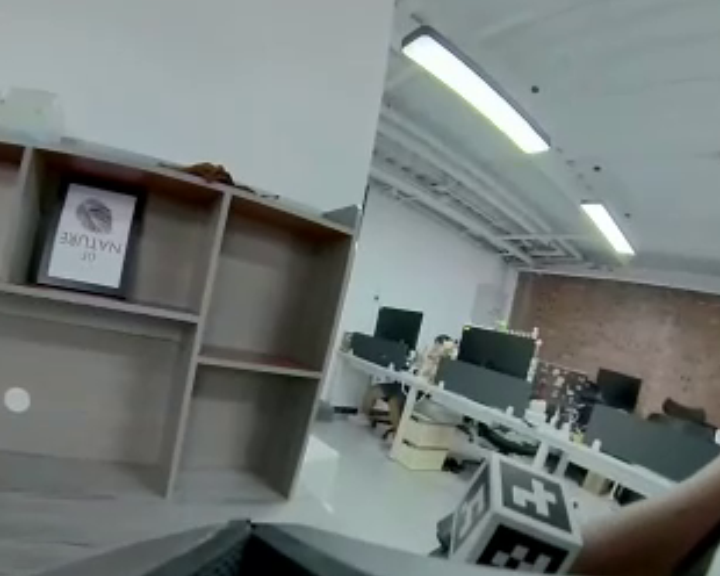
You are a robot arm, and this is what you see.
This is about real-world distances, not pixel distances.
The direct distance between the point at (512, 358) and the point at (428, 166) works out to 2.16 metres.
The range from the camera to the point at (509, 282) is 5.43 metres.
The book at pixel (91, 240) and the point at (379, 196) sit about 3.76 metres from each other.
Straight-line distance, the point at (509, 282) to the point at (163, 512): 5.62 metres.
